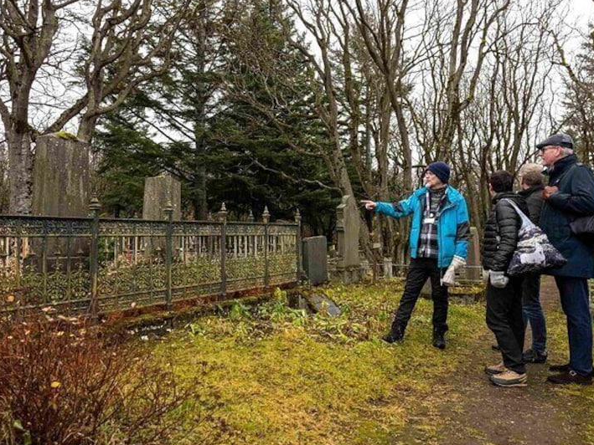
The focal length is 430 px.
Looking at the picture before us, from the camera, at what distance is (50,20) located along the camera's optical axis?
11.6m

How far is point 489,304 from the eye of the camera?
3.90 metres

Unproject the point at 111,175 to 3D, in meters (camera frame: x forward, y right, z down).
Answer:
(19.54, -8.38, -2.14)

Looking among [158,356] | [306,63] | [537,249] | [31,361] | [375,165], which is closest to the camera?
[31,361]

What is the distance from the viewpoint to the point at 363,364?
166 inches

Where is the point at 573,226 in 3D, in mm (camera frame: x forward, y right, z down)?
(3853, 2470, 33)

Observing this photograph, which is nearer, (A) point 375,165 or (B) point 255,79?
(B) point 255,79

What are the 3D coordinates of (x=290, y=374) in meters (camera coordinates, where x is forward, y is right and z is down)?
(3.90, -0.06, 1.37)

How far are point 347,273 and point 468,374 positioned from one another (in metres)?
6.19

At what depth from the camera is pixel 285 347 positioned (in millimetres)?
4749

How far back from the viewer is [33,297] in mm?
4390

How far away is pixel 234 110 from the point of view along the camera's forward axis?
68.4ft

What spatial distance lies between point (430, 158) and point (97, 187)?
22.6m

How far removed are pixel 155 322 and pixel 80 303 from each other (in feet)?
2.92

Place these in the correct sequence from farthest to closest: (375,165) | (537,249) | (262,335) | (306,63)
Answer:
(375,165) → (306,63) → (262,335) → (537,249)

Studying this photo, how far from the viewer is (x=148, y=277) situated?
18.2ft

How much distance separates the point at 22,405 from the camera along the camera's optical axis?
81.5 inches

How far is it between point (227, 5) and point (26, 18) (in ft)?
18.6

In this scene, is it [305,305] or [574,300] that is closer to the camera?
[574,300]

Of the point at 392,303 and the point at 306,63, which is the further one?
the point at 306,63

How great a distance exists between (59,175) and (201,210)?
12.9m

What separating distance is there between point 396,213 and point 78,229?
12.0 feet

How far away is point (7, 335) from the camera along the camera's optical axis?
2.38m
